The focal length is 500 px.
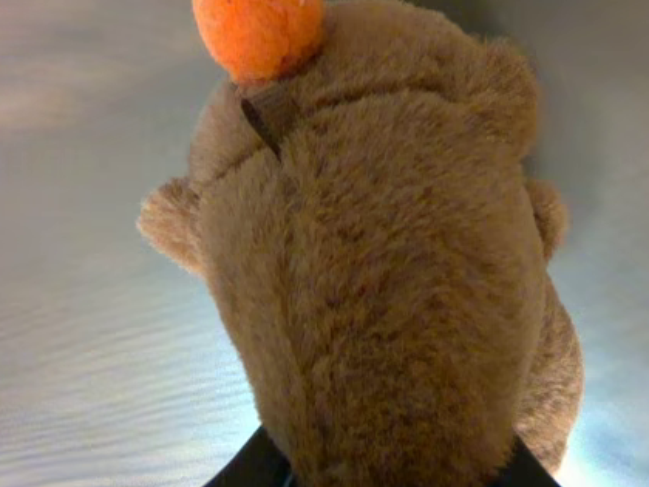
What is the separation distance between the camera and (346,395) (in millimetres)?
66

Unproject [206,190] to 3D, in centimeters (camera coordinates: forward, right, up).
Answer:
(8.6, -1.9, 0.9)

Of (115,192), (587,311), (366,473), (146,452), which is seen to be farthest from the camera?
(146,452)

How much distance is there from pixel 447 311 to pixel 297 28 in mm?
48

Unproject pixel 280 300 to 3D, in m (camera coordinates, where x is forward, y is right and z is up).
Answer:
(0.073, -0.006, -0.008)

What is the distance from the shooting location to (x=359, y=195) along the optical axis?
7.4cm

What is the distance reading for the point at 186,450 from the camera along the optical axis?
239mm

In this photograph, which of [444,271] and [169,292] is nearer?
[444,271]

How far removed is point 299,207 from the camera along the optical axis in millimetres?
75

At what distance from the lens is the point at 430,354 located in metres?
0.07

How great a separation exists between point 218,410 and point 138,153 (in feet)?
0.37

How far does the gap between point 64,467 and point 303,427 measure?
24.3 centimetres

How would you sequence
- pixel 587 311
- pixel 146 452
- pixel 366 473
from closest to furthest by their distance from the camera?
pixel 366 473, pixel 587 311, pixel 146 452

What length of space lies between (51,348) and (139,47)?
0.14 metres

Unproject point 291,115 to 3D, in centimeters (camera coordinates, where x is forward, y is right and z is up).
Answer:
(8.0, -0.5, 2.0)

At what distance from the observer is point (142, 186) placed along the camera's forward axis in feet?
0.65

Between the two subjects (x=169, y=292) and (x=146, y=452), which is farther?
(x=146, y=452)

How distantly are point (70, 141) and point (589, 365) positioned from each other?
213 mm

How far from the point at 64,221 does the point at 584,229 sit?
0.20 metres

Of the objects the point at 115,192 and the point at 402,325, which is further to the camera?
the point at 115,192

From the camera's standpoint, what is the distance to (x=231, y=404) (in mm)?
224

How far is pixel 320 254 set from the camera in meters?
0.07

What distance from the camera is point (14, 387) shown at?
249 millimetres
